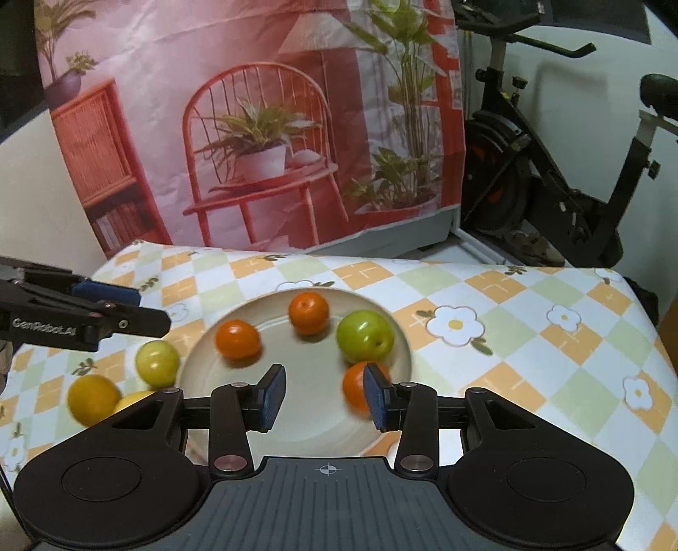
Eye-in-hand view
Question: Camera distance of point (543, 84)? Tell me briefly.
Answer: 818 mm or so.

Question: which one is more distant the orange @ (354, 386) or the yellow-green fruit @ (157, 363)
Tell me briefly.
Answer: Looks like the yellow-green fruit.

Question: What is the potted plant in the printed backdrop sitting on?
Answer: A red chair

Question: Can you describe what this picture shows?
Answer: A black gripper reaches toward a plate of orange and green fruit on a checked, flowered tablecloth, with a printed backdrop and an exercise bike behind.

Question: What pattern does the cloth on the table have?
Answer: Checks with white flowers

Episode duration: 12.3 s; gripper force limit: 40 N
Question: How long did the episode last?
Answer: The episode lasted 12.3 s.

